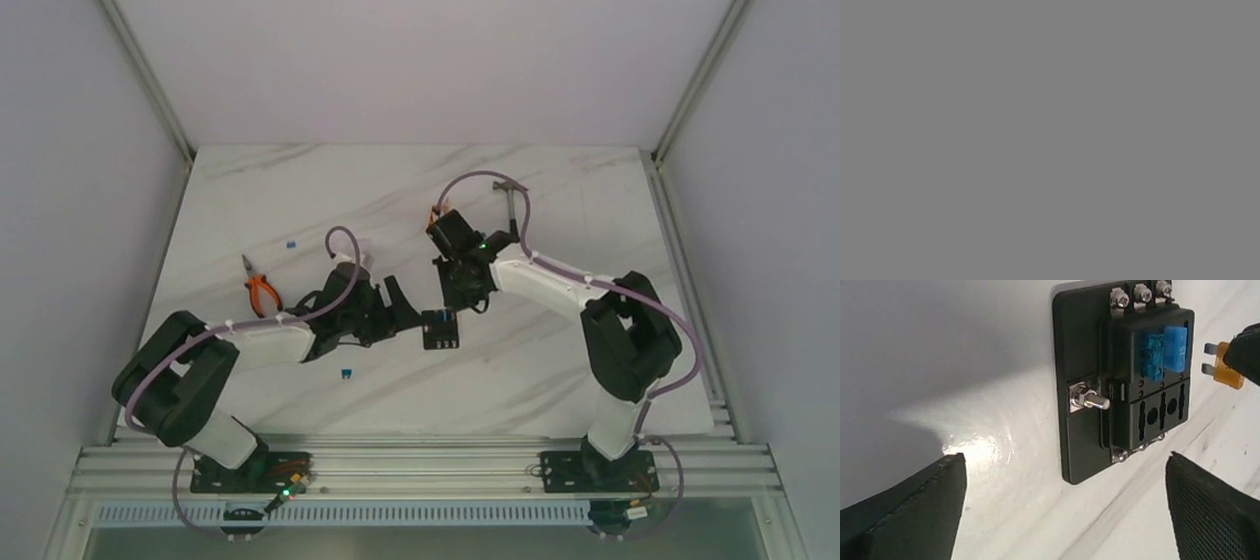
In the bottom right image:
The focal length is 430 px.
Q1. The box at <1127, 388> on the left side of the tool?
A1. No.

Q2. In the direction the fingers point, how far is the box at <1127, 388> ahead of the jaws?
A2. Approximately 1.5 inches.

